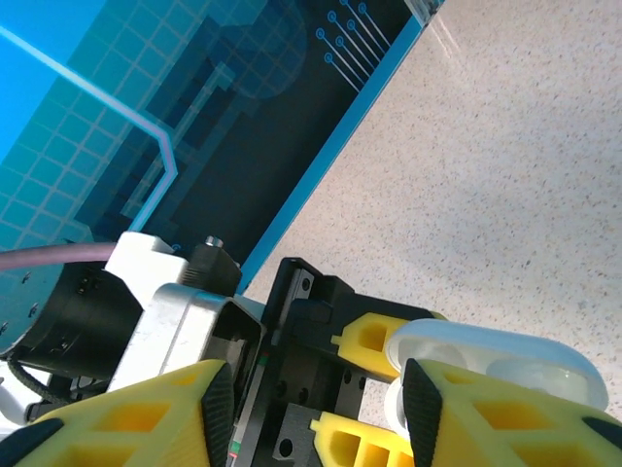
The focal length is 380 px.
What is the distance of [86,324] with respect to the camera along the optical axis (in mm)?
174

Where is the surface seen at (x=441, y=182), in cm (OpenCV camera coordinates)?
(17.5, -7.4, 51.4)

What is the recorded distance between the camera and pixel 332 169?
0.692 meters

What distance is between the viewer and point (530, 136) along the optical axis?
0.455 metres

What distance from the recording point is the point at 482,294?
41.0 cm

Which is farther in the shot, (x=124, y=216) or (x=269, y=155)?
(x=269, y=155)

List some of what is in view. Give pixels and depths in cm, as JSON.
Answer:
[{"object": "white charging case", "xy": [487, 342], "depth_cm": 10.9}]

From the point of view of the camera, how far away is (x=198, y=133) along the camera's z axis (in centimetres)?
64.0

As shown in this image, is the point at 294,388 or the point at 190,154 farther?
the point at 190,154

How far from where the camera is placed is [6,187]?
53.3cm

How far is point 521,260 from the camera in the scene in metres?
0.398

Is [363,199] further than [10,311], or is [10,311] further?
[363,199]

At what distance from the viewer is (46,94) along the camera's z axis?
519mm

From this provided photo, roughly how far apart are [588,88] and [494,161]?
0.408ft

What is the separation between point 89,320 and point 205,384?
0.128 metres

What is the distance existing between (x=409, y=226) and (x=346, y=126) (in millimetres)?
301

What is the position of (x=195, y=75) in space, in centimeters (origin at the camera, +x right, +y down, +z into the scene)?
(-18.6, -25.9, 60.5)

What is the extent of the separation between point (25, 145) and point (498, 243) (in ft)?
2.073
